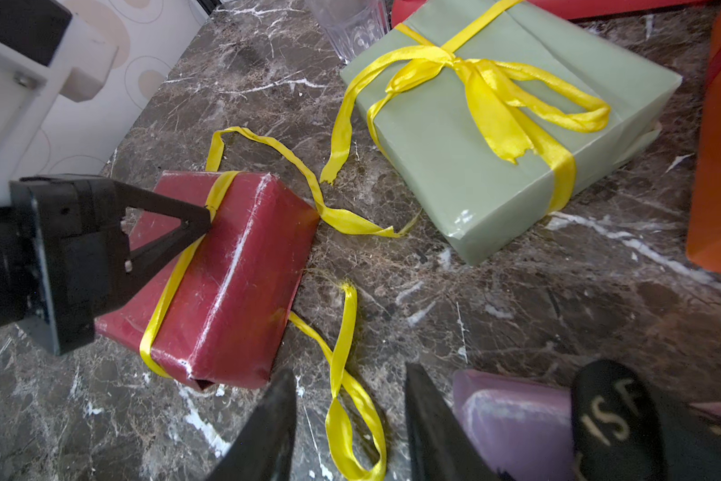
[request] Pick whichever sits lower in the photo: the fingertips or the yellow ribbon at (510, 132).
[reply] the fingertips
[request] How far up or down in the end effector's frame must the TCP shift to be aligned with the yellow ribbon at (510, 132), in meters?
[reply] 0.050 m up
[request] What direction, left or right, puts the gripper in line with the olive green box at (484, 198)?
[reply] right
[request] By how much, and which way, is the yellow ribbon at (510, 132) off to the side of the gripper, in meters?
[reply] 0.085 m to the right
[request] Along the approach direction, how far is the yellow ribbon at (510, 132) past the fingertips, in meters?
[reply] 0.099 m
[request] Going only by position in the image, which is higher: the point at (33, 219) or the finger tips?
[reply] the point at (33, 219)
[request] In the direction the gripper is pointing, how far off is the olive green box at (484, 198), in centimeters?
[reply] 8.6 cm
